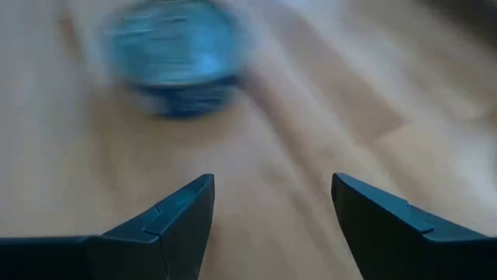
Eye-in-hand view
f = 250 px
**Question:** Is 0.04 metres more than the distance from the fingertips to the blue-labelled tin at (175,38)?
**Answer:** No.

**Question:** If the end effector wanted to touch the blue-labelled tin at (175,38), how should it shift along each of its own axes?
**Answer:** Left by 0.059 metres, up by 0.060 metres, forward by 0.071 metres.

